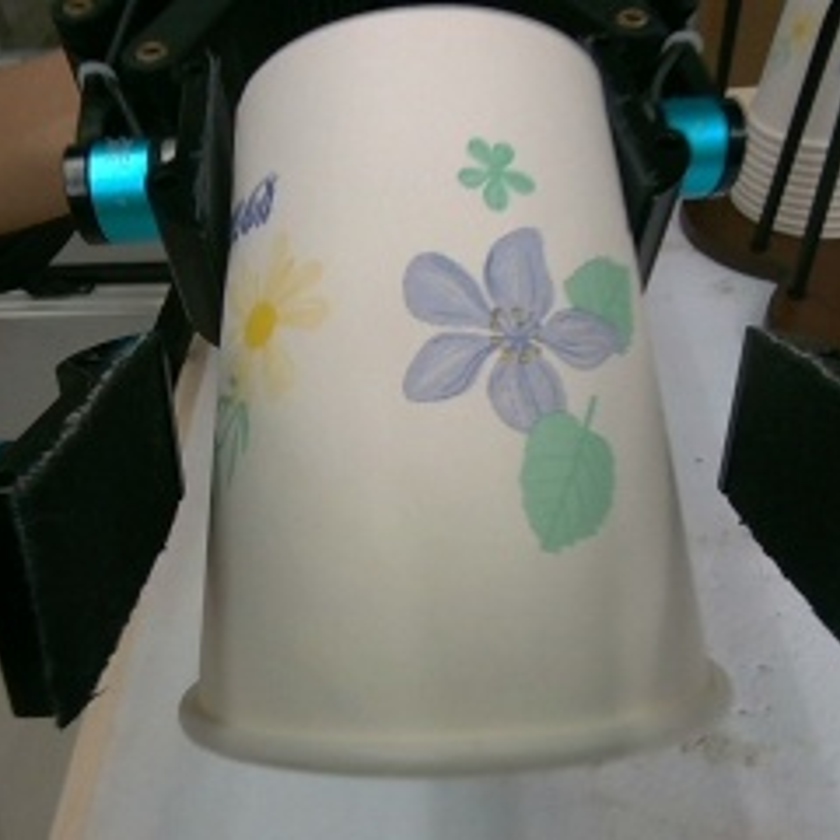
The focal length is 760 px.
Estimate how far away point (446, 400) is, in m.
0.088
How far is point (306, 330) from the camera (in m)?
0.094
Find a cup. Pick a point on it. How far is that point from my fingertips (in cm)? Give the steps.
Where the fingertips would meet: pixel (451, 463), depth ≈ 11.2 cm
Cup: pixel (439, 435), depth ≈ 8.7 cm
Forward = object depth − fingertip depth = 8.7 − 11.2 = -2.5 cm
Right of the fingertips ≈ -0.3 cm
Down from the fingertips ≈ -0.5 cm
Distance = √(forward² + right² + down²) = √((-2.5)² + (-0.3)² + (-0.5)²) = 2.6 cm
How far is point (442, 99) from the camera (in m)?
0.099
